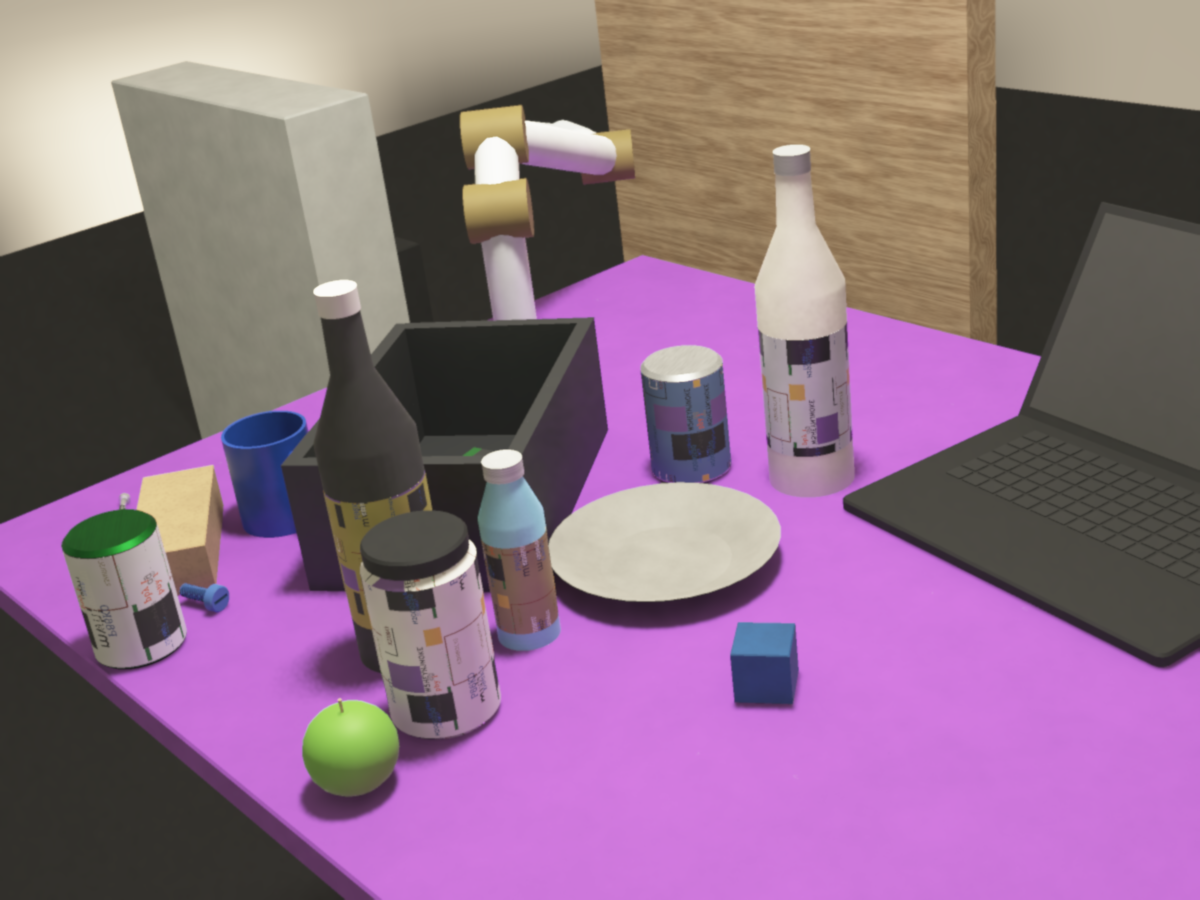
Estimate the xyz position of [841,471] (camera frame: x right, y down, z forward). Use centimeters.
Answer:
(21.1, 1.9, 135.8)

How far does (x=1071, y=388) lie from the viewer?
1394 mm

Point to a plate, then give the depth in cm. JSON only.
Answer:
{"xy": [664, 541], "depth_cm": 131.4}

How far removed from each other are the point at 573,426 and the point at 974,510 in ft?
1.175

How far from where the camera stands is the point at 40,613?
1336mm

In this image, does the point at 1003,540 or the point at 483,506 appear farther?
the point at 1003,540

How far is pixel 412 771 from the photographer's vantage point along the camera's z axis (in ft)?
3.537

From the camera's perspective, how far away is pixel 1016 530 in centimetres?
124.9

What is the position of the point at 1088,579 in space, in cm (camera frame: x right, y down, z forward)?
(36.9, 9.8, 117.3)

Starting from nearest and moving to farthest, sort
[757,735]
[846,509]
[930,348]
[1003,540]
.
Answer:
1. [757,735]
2. [1003,540]
3. [846,509]
4. [930,348]

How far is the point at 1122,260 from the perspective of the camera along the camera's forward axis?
1.377 meters

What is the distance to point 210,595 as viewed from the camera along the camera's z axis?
129.1 centimetres

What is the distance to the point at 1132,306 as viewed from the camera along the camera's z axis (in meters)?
1.361

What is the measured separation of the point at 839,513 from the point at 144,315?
12.815 feet

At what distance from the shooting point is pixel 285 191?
3.104m

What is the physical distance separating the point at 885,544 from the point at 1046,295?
3071 millimetres

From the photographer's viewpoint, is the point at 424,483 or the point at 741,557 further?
the point at 741,557

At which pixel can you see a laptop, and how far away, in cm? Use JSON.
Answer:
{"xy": [1086, 455], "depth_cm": 134.5}

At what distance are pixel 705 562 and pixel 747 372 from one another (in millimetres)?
388
